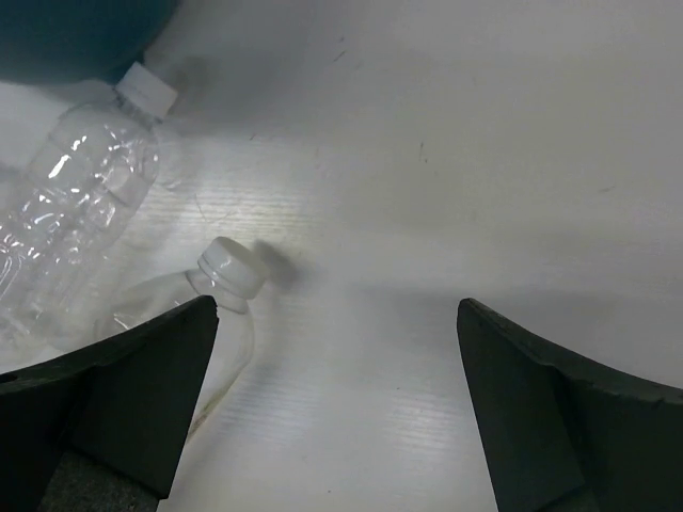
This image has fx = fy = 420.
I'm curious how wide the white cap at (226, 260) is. 1.5 inches
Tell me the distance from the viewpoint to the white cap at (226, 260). 9.3 inches
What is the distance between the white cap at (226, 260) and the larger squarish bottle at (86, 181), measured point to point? 5.8 inches
